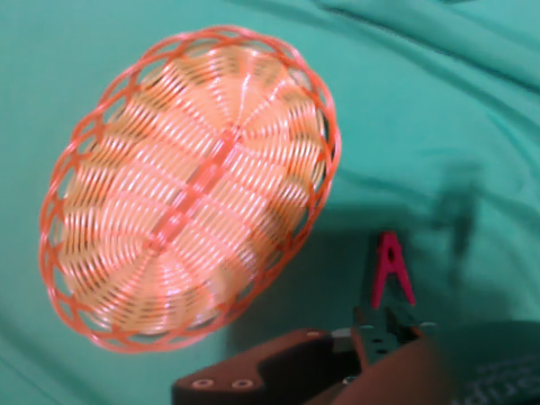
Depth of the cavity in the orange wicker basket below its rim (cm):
3.2
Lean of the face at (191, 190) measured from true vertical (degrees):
86
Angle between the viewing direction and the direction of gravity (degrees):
8
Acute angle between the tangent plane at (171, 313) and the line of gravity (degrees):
53
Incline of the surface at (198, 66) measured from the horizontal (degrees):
44
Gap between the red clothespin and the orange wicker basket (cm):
5.2
